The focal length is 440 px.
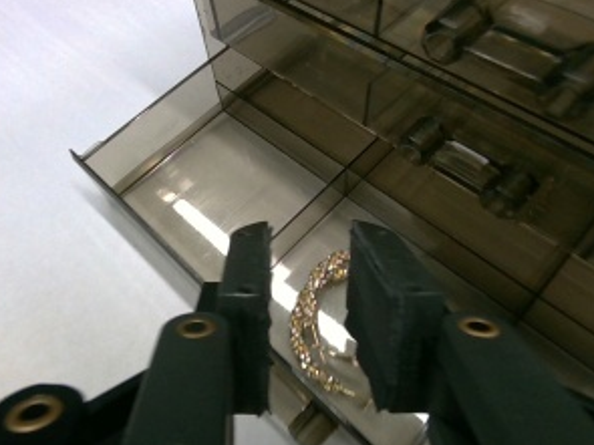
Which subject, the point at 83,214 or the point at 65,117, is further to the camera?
the point at 65,117

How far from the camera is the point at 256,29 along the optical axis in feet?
0.49

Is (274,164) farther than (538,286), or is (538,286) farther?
(274,164)

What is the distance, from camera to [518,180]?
0.11 metres

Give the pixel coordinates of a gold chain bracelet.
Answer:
[313, 305]

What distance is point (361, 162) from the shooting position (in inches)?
6.03

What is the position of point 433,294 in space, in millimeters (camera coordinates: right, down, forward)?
(22, 12, 73)

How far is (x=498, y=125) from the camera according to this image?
0.345 feet

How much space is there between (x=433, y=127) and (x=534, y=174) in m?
0.03

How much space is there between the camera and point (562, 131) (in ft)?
0.31

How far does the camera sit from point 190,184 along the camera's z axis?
7.24 inches

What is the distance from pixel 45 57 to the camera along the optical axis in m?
0.24

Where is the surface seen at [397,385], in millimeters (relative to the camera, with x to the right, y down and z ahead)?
(17, 28, 76)

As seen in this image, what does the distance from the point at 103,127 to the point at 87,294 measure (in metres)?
0.09

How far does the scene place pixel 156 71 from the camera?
0.23 m

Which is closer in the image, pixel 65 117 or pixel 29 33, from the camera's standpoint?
pixel 65 117

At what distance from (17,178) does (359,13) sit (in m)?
0.17

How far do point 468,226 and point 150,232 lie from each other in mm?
100
